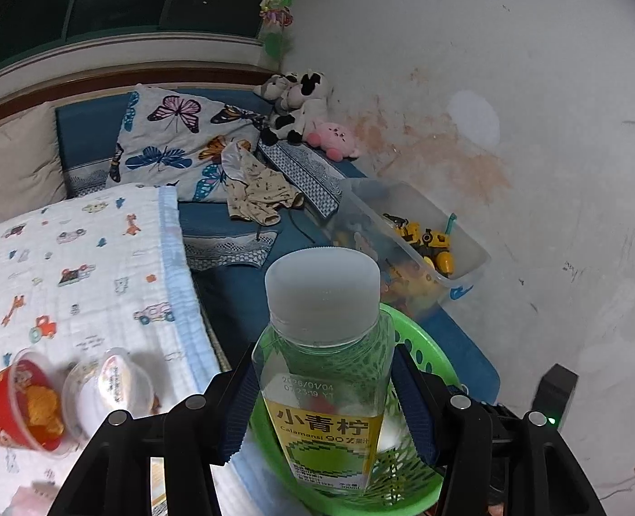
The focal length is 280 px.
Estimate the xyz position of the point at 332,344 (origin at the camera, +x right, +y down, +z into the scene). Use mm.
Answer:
(5, 31, 96)

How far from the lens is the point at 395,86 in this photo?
87.6 centimetres

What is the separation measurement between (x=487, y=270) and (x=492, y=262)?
0.03m

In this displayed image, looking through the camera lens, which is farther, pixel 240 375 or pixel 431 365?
pixel 431 365

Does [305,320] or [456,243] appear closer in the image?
[305,320]

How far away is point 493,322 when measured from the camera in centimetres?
75.6

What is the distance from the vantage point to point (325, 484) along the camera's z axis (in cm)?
13.5

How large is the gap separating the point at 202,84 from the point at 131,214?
3.699 feet

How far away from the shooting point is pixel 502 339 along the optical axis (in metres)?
0.73

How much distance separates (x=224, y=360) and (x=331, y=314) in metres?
0.21

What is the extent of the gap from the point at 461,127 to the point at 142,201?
0.87m

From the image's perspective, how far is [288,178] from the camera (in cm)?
107.4

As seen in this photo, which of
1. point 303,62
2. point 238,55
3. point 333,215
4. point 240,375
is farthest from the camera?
point 238,55

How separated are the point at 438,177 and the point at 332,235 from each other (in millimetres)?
407

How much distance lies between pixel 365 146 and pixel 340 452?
1.11 metres

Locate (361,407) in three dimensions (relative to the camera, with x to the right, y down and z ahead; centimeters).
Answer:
(1.6, 5.6, 9.3)

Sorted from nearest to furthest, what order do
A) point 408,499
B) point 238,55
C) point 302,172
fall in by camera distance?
1. point 408,499
2. point 302,172
3. point 238,55

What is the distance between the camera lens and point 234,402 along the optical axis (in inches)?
3.05

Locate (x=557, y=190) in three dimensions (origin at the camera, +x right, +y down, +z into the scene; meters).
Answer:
(0.648, -0.201, 0.536)

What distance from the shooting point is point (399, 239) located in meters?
0.64

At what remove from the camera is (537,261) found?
2.033 ft

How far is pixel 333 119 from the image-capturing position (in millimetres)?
1163

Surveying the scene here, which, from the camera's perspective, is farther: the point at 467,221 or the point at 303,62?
the point at 303,62
